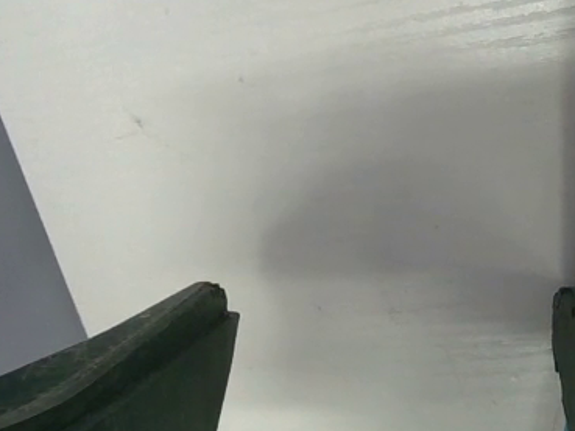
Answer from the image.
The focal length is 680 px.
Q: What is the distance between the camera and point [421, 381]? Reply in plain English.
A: Point [421, 381] sits about 16.4 centimeters away.
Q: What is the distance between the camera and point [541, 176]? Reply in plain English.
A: Point [541, 176] sits about 13.2 centimeters away.
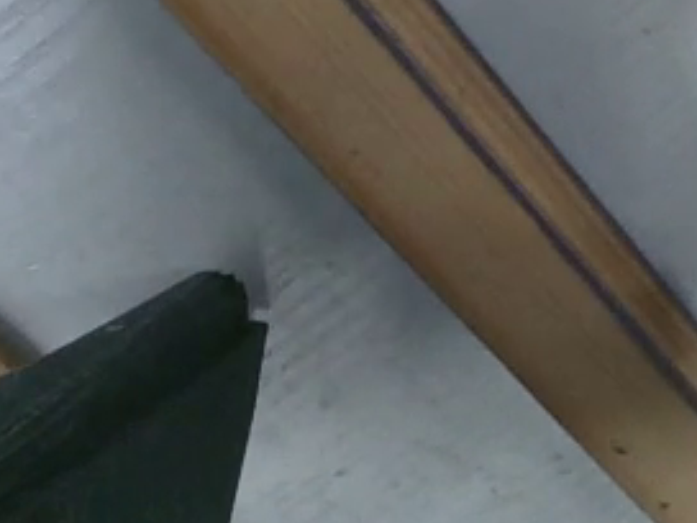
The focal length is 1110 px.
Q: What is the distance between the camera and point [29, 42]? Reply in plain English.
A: Point [29, 42] sits about 13.8 centimeters away.
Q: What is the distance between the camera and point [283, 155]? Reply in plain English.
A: Point [283, 155] sits about 14.5 centimeters away.
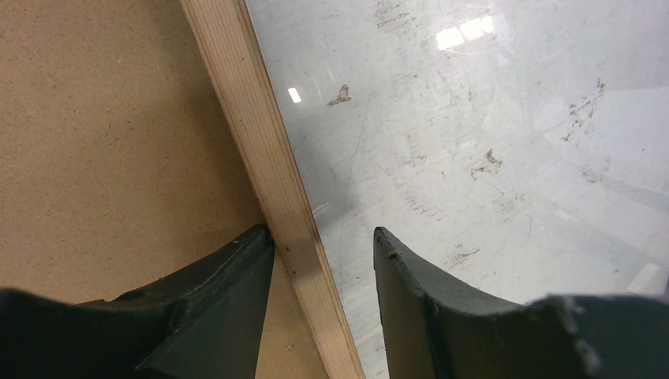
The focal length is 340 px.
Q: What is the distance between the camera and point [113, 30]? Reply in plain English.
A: Point [113, 30] sits about 10.8 centimeters away.
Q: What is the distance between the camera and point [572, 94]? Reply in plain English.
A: Point [572, 94] sits about 19.0 centimeters away.
